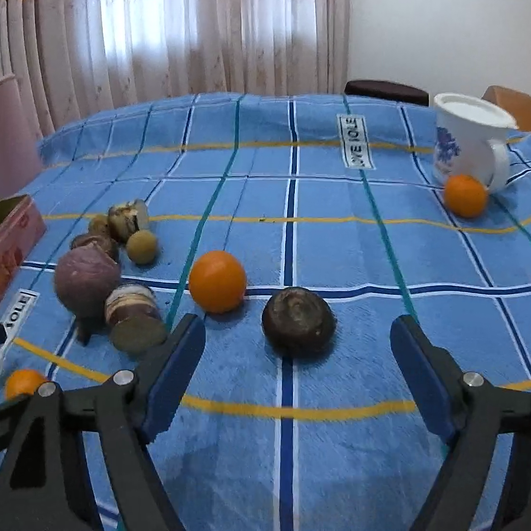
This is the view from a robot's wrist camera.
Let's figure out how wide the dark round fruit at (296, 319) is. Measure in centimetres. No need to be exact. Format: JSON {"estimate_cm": 4}
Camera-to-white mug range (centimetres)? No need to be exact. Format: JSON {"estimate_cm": 24}
